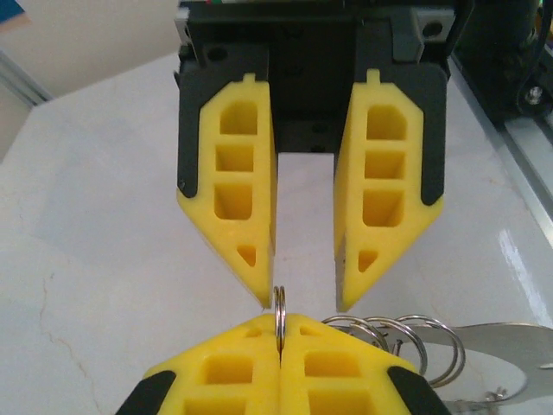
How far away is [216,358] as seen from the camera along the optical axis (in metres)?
0.071

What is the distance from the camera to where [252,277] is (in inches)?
3.59

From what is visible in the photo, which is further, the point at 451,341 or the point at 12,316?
the point at 12,316

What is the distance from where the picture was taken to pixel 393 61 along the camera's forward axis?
0.314 feet

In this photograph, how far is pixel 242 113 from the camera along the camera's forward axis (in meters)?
0.100

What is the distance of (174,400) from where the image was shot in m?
0.055

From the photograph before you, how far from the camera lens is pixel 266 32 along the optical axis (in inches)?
4.08

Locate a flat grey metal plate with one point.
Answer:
(510, 347)

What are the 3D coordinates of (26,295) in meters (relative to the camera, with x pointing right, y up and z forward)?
(-0.286, -0.101, 0.384)

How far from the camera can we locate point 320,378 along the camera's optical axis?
6.1cm

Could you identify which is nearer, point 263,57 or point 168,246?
point 263,57

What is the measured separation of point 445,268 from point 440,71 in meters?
0.193

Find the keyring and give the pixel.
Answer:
(278, 304)

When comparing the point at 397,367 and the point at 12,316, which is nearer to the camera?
the point at 397,367

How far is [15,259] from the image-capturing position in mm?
427

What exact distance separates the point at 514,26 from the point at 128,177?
445 millimetres

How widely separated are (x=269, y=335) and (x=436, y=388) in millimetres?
188

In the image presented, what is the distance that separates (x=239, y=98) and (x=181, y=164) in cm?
2.5

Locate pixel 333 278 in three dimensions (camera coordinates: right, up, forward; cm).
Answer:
(4.6, -5.8, 27.4)
